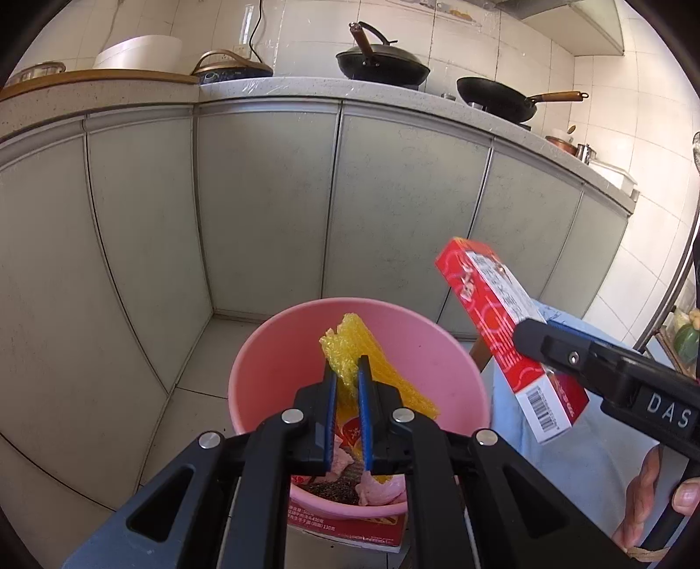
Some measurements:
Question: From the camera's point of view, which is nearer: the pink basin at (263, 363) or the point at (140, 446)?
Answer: The pink basin at (263, 363)

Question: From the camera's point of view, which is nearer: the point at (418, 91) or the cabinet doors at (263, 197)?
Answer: The point at (418, 91)

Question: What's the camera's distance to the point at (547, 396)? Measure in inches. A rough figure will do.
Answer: Roughly 4 in

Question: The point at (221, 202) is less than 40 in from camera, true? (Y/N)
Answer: Y

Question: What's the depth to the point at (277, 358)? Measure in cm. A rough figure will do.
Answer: Roughly 26 cm

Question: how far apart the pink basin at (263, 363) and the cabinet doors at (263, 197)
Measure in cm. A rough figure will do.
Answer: Roughly 53 cm

